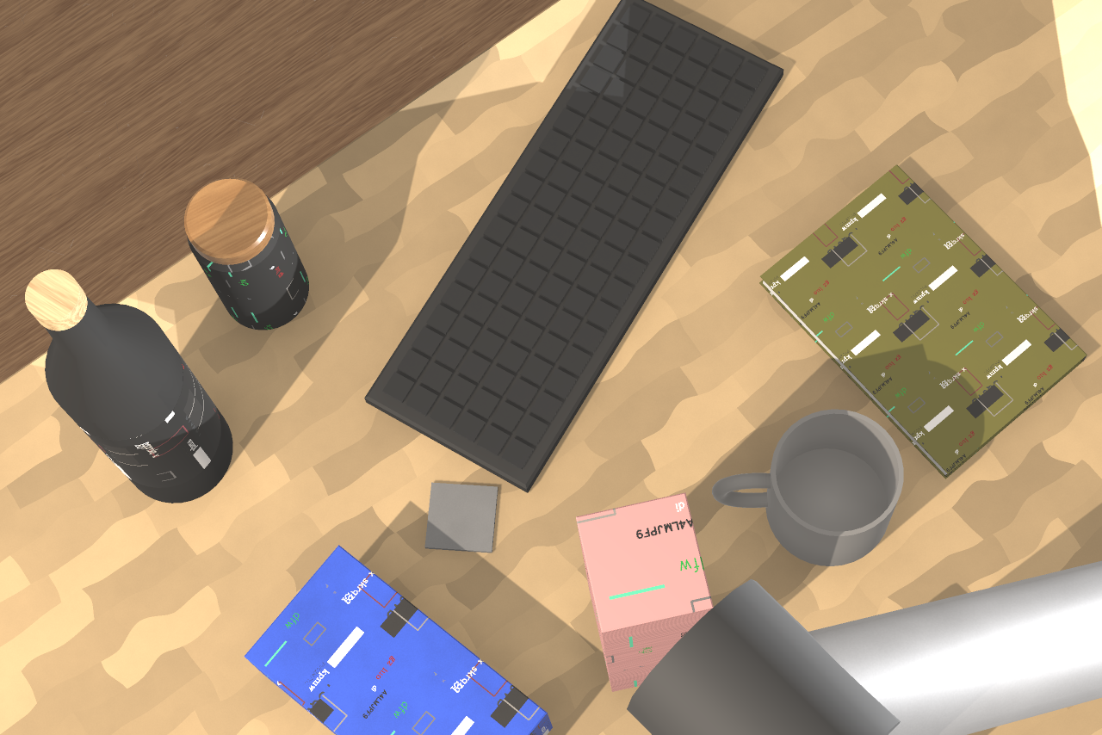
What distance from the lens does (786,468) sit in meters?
1.369

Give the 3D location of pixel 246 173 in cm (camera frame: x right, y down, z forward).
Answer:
(-33.5, -21.3, 224.0)

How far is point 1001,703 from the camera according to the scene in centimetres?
76.6

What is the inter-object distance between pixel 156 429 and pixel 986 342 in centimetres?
55.5

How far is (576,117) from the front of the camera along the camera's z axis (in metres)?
1.448

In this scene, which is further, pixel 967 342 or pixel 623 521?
pixel 967 342

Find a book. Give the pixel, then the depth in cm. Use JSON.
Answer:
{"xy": [922, 320], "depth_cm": 138.8}

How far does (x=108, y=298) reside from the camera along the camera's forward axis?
2202mm

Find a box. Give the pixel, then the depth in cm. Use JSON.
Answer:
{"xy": [384, 663], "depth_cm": 128.4}

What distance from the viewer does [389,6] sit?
7.536 ft

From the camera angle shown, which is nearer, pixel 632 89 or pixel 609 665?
pixel 609 665

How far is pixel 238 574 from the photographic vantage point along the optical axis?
4.501ft

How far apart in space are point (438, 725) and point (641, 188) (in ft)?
1.329

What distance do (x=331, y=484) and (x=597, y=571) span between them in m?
0.293

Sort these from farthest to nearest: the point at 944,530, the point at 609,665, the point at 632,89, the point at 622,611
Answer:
the point at 632,89 > the point at 944,530 > the point at 609,665 > the point at 622,611

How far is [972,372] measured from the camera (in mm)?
1374

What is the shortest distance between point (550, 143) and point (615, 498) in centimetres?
26.0

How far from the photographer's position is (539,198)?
4.689 feet

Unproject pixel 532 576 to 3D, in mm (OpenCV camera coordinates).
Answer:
(-12, 139, 1360)
